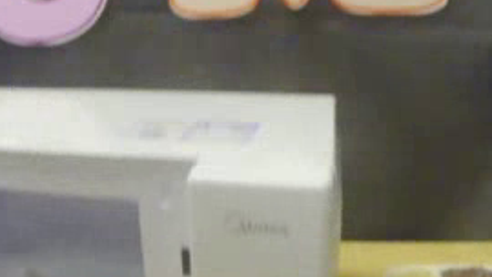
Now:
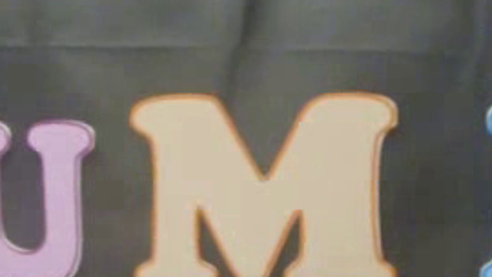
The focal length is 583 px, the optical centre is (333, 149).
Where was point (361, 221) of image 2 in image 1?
out of view
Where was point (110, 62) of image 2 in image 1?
out of view
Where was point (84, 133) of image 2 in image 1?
out of view
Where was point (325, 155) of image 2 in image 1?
out of view
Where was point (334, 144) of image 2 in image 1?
out of view
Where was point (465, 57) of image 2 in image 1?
out of view
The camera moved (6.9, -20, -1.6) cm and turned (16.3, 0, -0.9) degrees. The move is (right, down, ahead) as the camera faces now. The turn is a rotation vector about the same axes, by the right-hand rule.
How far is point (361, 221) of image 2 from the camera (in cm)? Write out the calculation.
Match in image 1: out of view, so can't triangulate
Estimated depth ≈ 81.8 cm
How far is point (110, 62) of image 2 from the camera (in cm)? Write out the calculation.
Match in image 1: out of view, so can't triangulate
Estimated depth ≈ 77.9 cm
